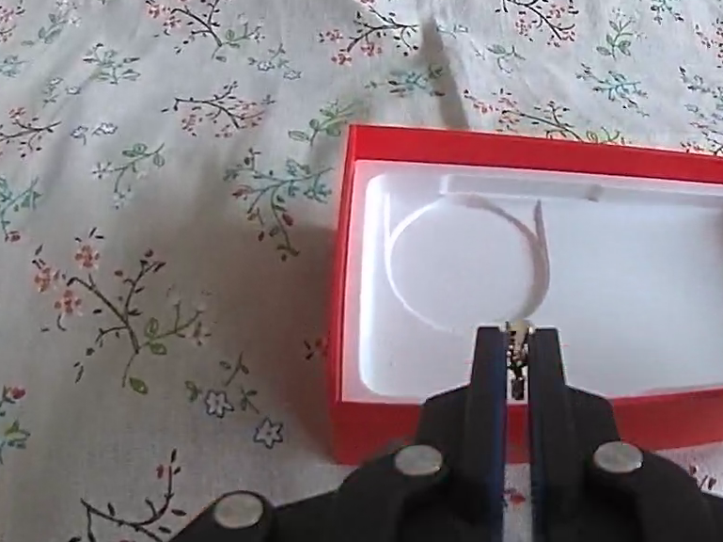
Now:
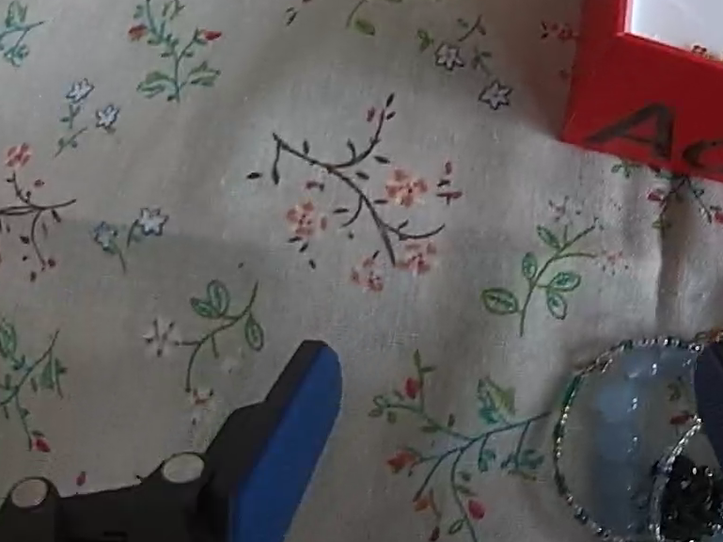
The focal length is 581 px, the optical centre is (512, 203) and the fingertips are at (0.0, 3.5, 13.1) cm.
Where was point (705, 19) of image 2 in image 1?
[449, 321]
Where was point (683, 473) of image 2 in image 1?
out of view
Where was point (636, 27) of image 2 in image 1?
[365, 373]
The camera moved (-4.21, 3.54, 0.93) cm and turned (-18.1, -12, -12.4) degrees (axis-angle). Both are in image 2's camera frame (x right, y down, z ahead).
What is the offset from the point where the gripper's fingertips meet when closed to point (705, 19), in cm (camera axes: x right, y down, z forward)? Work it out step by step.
In image 1: (449, 321)
Lens distortion: too large to triangulate
Estimated depth ≈ 16.0 cm
Right of the camera ≈ 5.7 cm
Down from the camera ≈ -5.5 cm
From the fingertips = (right, down, depth) - fingertips = (5.7, -5.5, 16.0) - (0.0, 3.5, 13.1) = (5.7, -9.0, 2.9) cm
Is that point where the fingertips would close? no
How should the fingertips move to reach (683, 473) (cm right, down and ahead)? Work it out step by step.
In image 1: out of view, so can't triangulate
Estimated depth ≈ 14.0 cm
Right of the camera ≈ 4.6 cm
Down from the camera ≈ 7.3 cm
From the fingertips = (right, down, depth) - fingertips = (4.6, 7.3, 14.0) - (0.0, 3.5, 13.1) = (4.6, 3.8, 0.9) cm
Is that point where the fingertips would close? no
